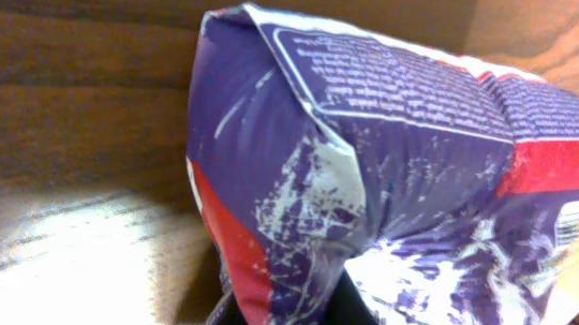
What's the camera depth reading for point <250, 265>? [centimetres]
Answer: Approximately 6.6 cm.
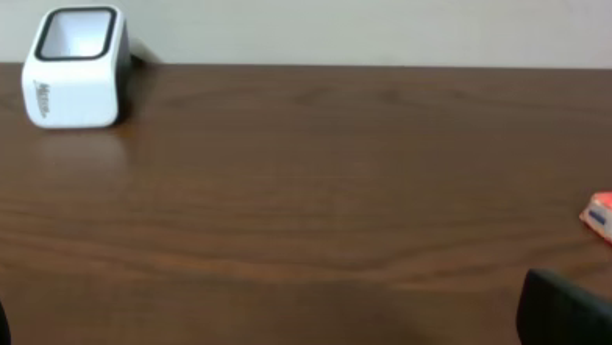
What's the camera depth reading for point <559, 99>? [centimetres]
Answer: Approximately 55.5 cm.
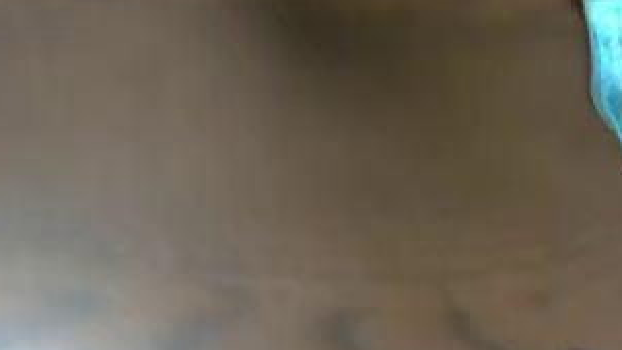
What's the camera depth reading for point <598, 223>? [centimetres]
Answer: Approximately 45.0 cm.
